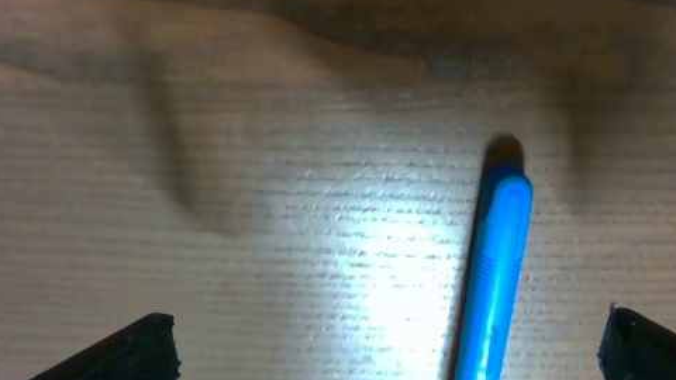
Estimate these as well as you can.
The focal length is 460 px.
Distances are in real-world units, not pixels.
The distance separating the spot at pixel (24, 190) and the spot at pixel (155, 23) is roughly 57 millimeters.
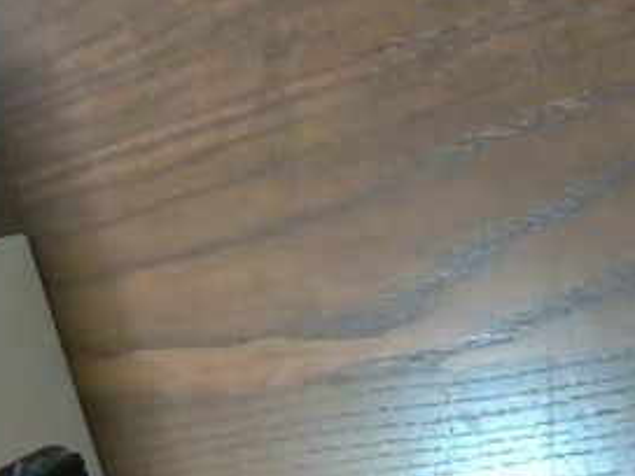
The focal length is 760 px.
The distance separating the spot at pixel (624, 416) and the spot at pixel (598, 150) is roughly 72 millimeters.
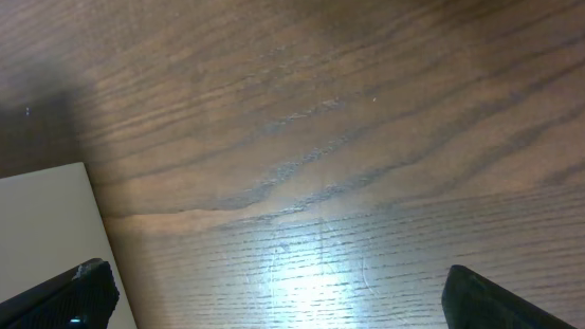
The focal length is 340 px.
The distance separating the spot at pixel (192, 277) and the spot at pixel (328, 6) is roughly 198 millimeters.
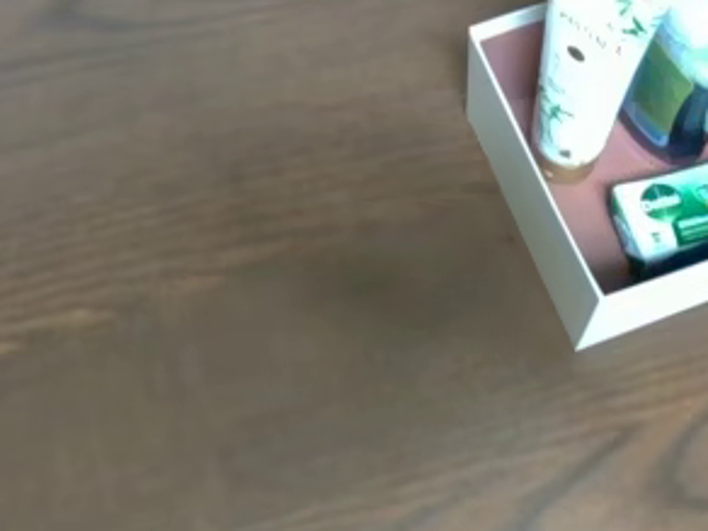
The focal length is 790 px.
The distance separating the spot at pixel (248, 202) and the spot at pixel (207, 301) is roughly 75 millimeters.
